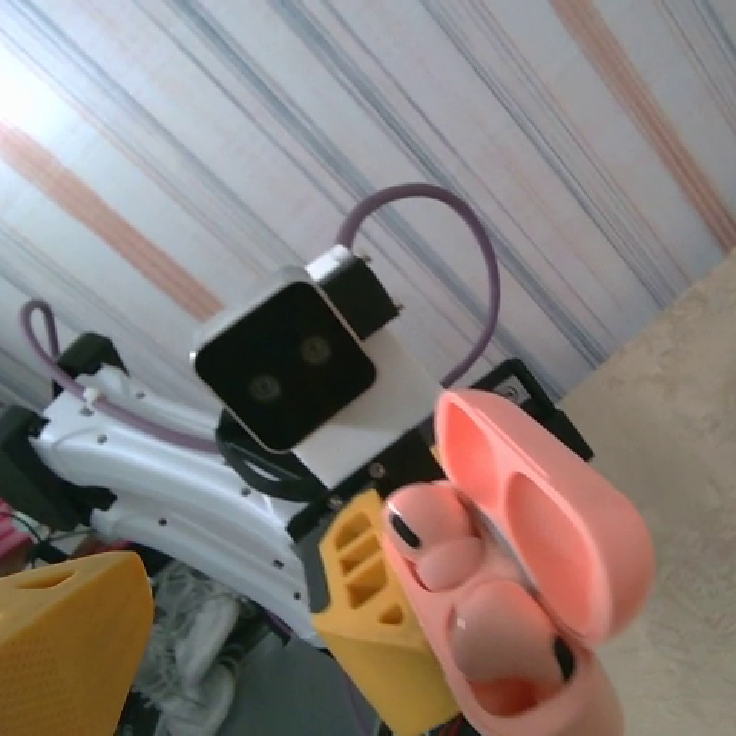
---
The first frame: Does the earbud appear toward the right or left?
right
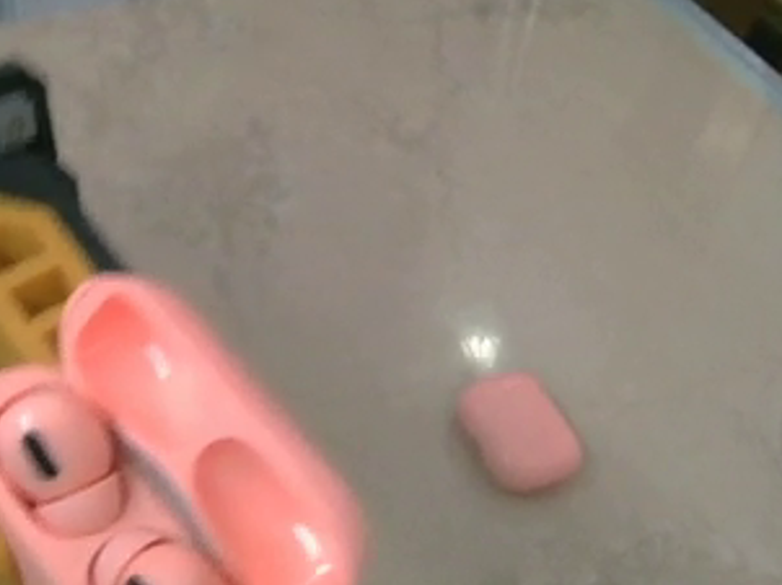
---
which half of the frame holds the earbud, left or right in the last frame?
left
